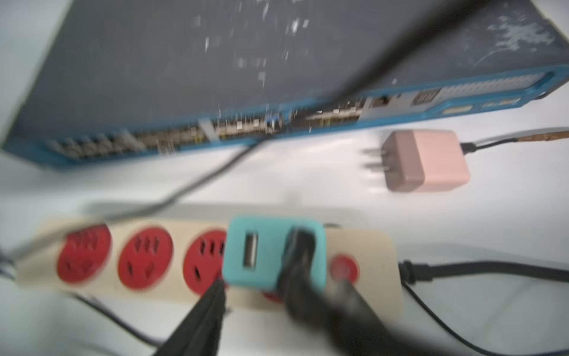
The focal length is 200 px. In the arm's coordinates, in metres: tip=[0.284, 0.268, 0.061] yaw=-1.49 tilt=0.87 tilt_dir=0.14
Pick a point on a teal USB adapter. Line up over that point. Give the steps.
Teal USB adapter: pixel (274, 249)
Where the gripper would land: (280, 289)
Gap right in the picture ≈ -0.001 m
Gap up in the picture ≈ 0.014 m
Picture right, in the arm's axes = (cos(yaw), sin(yaw)) = (cos(-1.49), sin(-1.49)) = (0.081, -0.997)
Picture up, in the arm's axes = (-sin(yaw), cos(yaw)) = (0.997, 0.081)
Move = gap right × picture right + gap up × picture up = -0.001 × (0.081, -0.997) + 0.014 × (0.997, 0.081) = (0.014, 0.002) m
Target = tip + move = (0.284, 0.268) + (0.014, 0.002) = (0.298, 0.270) m
Length of the move = √(0.014² + 0.002²) = 0.014 m
Lined up before the move (within 0.02 m)? 0.014 < 0.02, so yes
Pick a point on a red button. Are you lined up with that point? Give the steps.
Red button: pixel (343, 269)
Where the gripper would land: (280, 289)
Gap right in the picture ≈ 0.035 m
Gap up in the picture ≈ 0.008 m
Picture right, in the arm's axes = (cos(yaw), sin(yaw)) = (cos(-1.49), sin(-1.49)) = (0.081, -0.997)
Picture up, in the arm's axes = (-sin(yaw), cos(yaw)) = (0.997, 0.081)
Move = gap right × picture right + gap up × picture up = 0.035 × (0.081, -0.997) + 0.008 × (0.997, 0.081) = (0.011, -0.034) m
Target = tip + move = (0.284, 0.268) + (0.011, -0.034) = (0.295, 0.234) m
Length of the move = √(0.011² + (-0.034)²) = 0.036 m
Lined up (within 0.02 m)? 0.036 ≥ 0.02, so no
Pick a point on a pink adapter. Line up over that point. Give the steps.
Pink adapter: pixel (427, 160)
Where the gripper would land: (280, 289)
Gap right in the picture ≈ 0.101 m
Gap up in the picture ≈ 0.073 m
Picture right, in the arm's axes = (cos(yaw), sin(yaw)) = (cos(-1.49), sin(-1.49)) = (0.081, -0.997)
Picture up, in the arm's axes = (-sin(yaw), cos(yaw)) = (0.997, 0.081)
Move = gap right × picture right + gap up × picture up = 0.101 × (0.081, -0.997) + 0.073 × (0.997, 0.081) = (0.081, -0.095) m
Target = tip + move = (0.284, 0.268) + (0.081, -0.095) = (0.365, 0.173) m
Length of the move = √(0.081² + (-0.095)²) = 0.125 m
Lined up before the move (within 0.02 m)? 0.125 ≥ 0.02, so no
